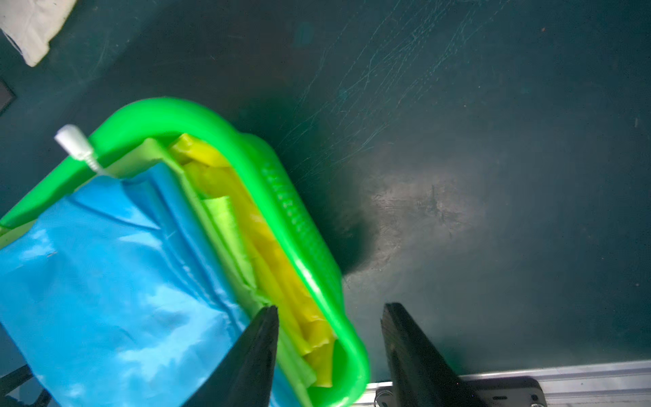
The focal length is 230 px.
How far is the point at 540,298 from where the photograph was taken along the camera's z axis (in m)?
0.224

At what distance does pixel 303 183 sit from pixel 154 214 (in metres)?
0.130

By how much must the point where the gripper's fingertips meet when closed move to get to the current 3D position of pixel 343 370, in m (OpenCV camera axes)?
(0.010, 0.073, 0.081)

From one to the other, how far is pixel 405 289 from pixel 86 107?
0.399 metres

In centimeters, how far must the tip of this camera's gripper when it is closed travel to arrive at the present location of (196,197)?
10.4

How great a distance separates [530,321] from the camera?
23.6 centimetres

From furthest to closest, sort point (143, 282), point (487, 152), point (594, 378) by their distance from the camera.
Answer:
point (594, 378), point (487, 152), point (143, 282)

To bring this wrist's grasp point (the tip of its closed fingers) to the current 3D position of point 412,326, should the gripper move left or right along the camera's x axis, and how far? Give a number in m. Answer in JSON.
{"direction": "right", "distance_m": 0.026}

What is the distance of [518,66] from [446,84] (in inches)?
1.87

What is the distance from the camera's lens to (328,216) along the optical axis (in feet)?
0.781

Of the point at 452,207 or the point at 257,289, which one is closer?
the point at 257,289

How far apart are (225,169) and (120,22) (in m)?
0.189

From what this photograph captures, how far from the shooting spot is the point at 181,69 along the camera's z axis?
21.4 centimetres

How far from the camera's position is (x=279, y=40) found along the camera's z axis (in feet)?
0.616

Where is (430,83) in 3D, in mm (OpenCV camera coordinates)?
(83, -83, 178)

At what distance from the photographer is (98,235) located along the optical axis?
0.131m

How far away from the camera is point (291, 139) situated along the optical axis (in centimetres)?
21.5

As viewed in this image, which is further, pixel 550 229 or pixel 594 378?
pixel 594 378

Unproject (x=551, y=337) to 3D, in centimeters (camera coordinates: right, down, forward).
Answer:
(23.8, 13.6, 23.8)

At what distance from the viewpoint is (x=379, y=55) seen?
0.582 feet

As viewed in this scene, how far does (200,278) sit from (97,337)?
8.6 cm

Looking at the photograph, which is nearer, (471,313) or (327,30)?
(327,30)

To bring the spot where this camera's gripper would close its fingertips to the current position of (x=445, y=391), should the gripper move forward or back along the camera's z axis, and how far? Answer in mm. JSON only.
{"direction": "back", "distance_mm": 39}

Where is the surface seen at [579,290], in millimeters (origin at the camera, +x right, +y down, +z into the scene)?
(240, 82, 213)

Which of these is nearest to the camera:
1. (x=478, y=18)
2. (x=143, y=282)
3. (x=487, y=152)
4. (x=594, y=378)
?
(x=143, y=282)

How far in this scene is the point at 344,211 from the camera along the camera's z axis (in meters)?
0.232

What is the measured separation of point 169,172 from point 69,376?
0.151 metres
